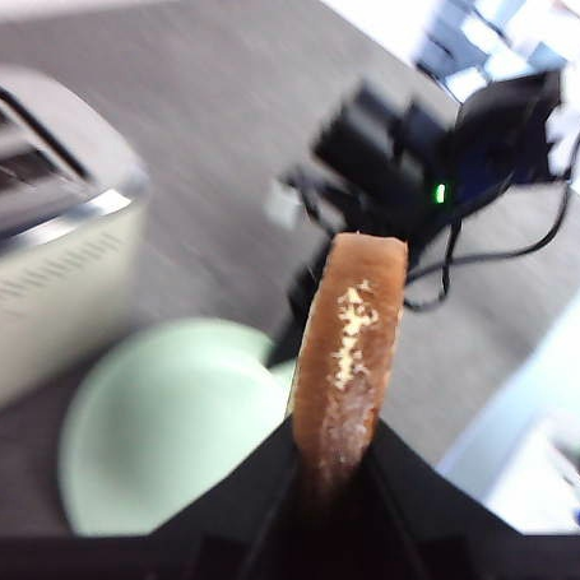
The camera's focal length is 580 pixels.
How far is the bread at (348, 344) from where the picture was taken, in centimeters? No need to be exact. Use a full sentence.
In this image, the depth of the bread at (348, 344) is roughly 10cm.
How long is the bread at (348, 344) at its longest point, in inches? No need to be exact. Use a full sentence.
The longest visible dimension of the bread at (348, 344) is 2in.
